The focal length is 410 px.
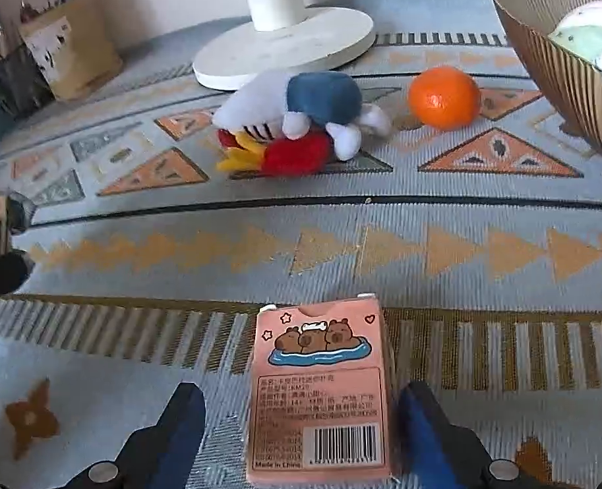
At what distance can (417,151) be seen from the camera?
20.0 cm

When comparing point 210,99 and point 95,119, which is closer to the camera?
point 210,99

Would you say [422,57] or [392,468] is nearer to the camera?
[392,468]

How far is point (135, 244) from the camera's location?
0.201 meters

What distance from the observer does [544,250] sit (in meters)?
0.145

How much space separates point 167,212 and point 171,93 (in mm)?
168

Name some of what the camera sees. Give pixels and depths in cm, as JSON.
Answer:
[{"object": "plush toy", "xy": [301, 124], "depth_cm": 19.3}, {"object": "orange", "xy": [444, 97], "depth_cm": 19.0}, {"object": "pink card box", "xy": [319, 401], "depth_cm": 10.6}]

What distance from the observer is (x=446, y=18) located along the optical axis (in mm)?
320

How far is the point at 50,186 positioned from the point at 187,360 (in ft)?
0.737

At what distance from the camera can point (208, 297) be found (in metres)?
0.166

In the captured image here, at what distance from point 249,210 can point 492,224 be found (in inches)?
4.44

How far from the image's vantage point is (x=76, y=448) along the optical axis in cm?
13.0

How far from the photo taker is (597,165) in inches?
6.65

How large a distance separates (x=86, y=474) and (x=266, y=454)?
5.0 cm

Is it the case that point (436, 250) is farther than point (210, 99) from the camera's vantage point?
No

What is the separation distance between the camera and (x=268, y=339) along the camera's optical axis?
0.403ft

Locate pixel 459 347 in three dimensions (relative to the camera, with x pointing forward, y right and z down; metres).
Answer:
(0.127, 0.054, 0.034)

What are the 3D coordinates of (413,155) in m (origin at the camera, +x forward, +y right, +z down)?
(0.198, 0.057, -0.046)
